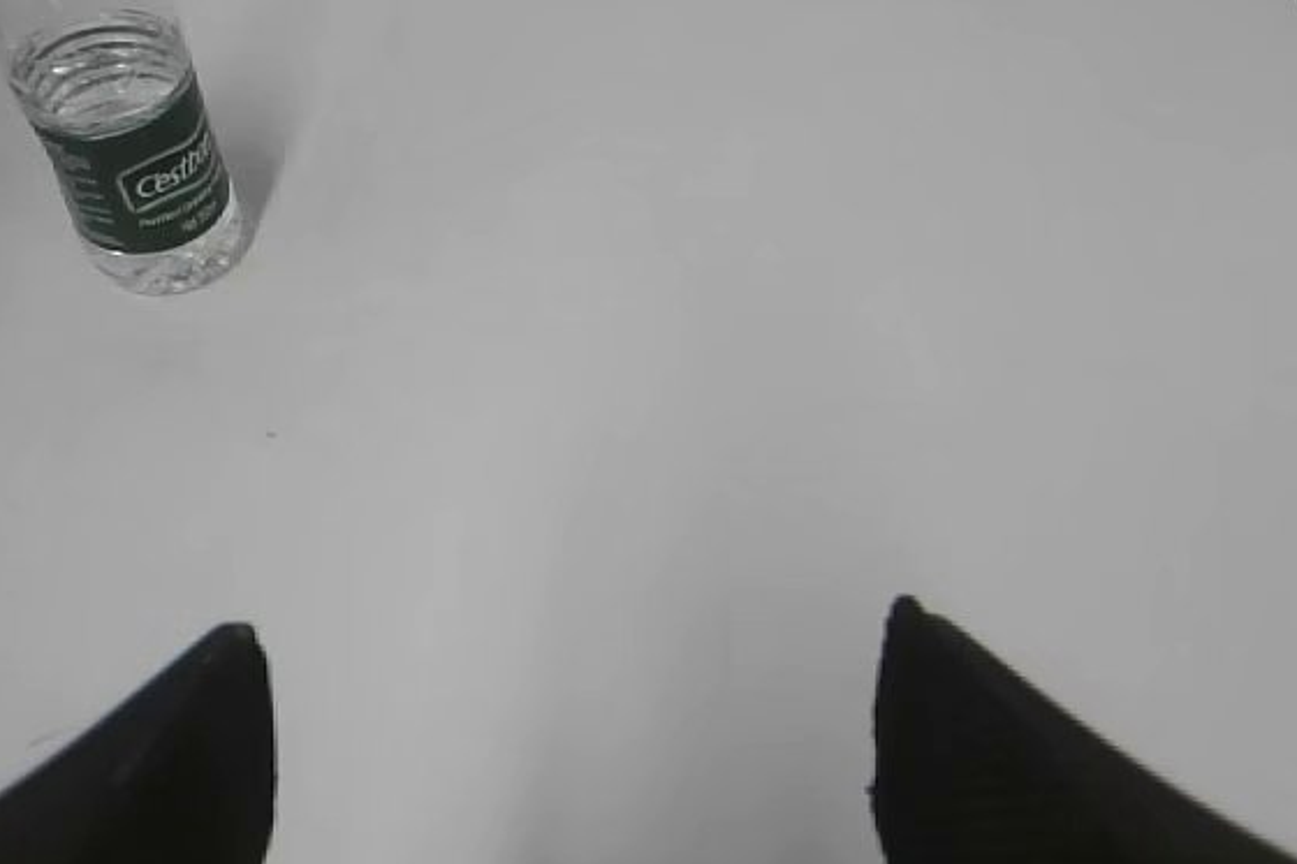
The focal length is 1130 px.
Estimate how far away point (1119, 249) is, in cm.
44.9
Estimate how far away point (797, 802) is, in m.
0.324
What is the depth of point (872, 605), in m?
0.359
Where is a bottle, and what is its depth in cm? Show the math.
Location: (119, 140)
Edge pixels: (35, 133), (198, 79)
Span in pixels = √((198 − 35)² + (133 − 79)²) = 172 px
Real span ≈ 5.4 cm
Depth = focal length × real span ÷ span in pixels = 1130 × 5.4 ÷ 172 = 35.5 cm
